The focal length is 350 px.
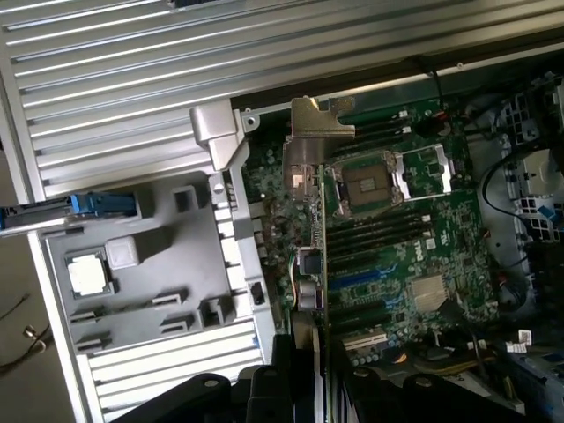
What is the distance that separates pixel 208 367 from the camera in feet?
1.56

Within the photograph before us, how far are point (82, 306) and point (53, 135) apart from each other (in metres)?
0.23

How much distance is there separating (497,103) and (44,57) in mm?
601

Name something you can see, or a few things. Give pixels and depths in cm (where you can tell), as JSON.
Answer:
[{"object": "gpu", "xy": [319, 255]}, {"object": "motherboard", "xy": [405, 229], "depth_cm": 44.8}]

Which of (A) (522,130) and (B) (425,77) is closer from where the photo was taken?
(B) (425,77)

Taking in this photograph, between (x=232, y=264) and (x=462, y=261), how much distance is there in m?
0.31

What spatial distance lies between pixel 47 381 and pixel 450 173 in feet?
5.20

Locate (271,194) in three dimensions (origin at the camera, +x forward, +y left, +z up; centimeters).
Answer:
(44.4, 1.2, 2.7)

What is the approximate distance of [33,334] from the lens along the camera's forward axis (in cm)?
64.2

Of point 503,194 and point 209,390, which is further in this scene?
point 503,194

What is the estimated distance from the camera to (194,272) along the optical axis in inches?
18.20

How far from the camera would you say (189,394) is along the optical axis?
9.2cm

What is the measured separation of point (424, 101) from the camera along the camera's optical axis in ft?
1.47

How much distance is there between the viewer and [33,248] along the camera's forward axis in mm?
457

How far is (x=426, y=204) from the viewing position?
0.45m

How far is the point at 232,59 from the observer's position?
456 millimetres

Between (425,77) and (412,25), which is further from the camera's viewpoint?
(412,25)

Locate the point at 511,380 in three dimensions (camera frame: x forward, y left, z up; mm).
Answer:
(404, -271, -194)
